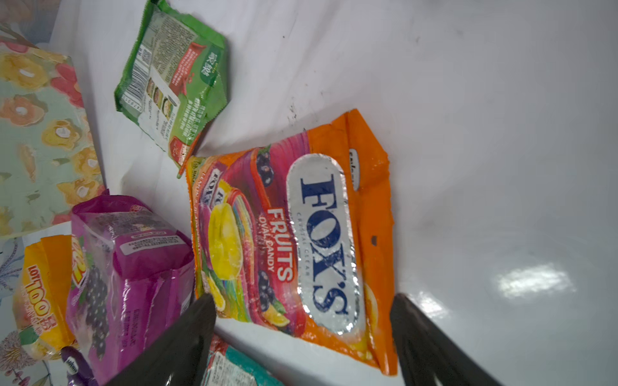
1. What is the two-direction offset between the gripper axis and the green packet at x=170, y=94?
Left: 11 centimetres / up: 7 centimetres
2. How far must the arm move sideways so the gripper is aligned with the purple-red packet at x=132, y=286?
Left: 13 centimetres
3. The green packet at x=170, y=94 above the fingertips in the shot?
Yes
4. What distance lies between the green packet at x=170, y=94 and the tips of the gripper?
About 20 centimetres
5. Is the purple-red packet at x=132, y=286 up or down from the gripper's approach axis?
Down
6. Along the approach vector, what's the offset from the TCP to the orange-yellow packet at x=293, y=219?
About 4 centimetres
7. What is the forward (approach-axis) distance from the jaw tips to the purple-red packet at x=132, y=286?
About 5 centimetres
